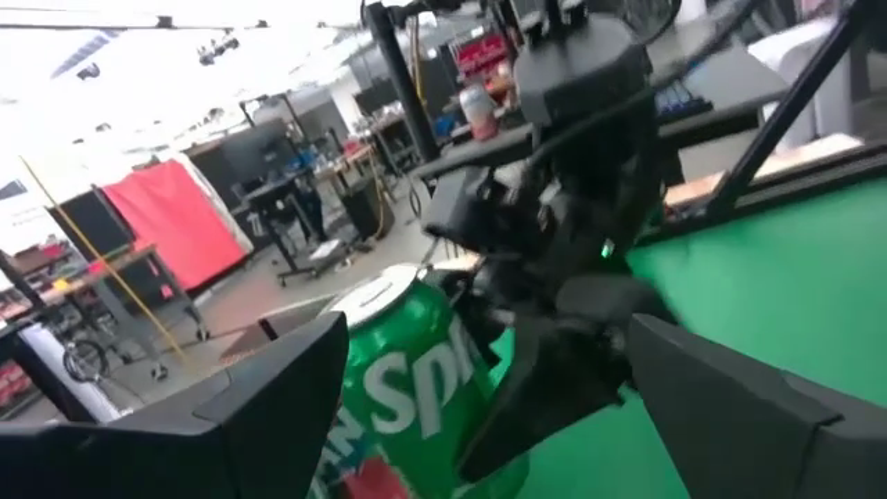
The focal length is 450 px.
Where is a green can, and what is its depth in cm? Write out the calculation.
Position in the image: (417, 390)
Edge pixels: (367, 429), (483, 364)
Span in pixels = sqrt((483 - 367)^2 + (429 - 364)^2) = 133 px
True span ≈ 6.0 cm
Depth = focal length * true span / span in pixels = 450 * 6.0 / 133 = 20.3 cm
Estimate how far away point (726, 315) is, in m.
0.434
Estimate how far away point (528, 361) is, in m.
0.192
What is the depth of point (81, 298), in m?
3.697
